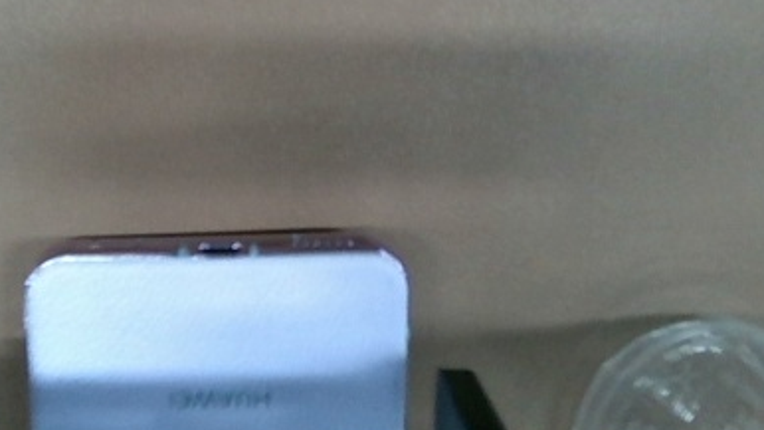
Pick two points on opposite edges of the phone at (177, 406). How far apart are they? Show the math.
Actual size ≈ 7.4 cm
Endpoints: (32, 406), (404, 406)
Apparent size = 404 - 32 = 372 px
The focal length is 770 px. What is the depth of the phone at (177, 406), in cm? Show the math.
Distance = focal length · actual size / apparent size = 770 · 7.4 / 372 = 15.3 cm
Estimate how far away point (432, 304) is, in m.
0.176
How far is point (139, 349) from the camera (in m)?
0.150
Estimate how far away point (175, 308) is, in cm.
15.0
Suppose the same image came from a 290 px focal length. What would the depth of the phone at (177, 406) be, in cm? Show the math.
Distance = focal length · actual size / apparent size = 290 · 7.4 / 372 = 5.8 cm
